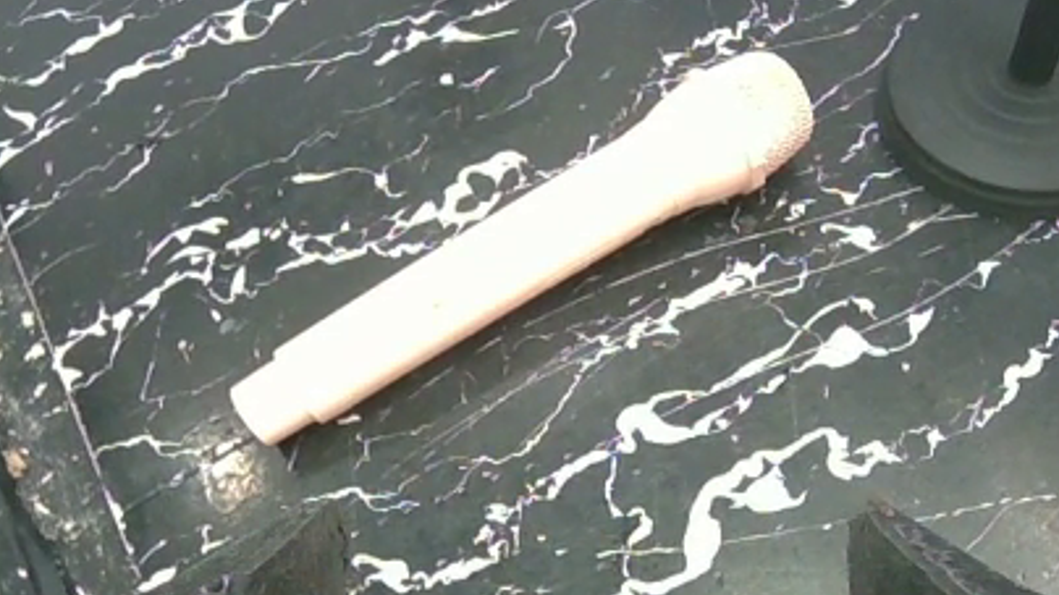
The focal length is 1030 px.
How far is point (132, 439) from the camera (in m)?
0.385
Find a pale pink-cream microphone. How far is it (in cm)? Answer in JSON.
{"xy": [737, 119], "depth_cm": 36.7}
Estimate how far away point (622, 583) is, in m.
0.339
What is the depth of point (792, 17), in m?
0.440
